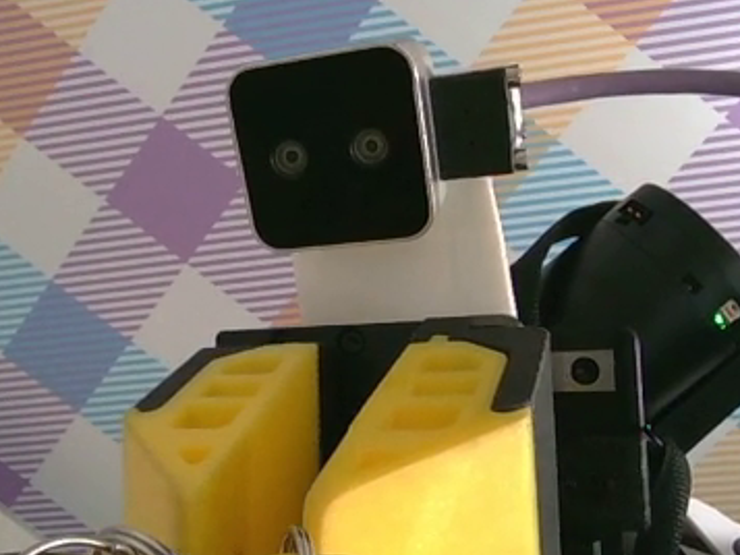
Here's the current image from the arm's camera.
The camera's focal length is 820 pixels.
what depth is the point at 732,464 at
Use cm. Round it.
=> 70 centimetres
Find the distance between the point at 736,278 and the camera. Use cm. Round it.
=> 25 centimetres
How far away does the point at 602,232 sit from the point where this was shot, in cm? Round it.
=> 26 centimetres
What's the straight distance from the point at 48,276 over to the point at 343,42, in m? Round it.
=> 0.32 metres
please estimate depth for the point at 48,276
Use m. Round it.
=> 0.69 metres
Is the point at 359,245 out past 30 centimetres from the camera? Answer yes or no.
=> no
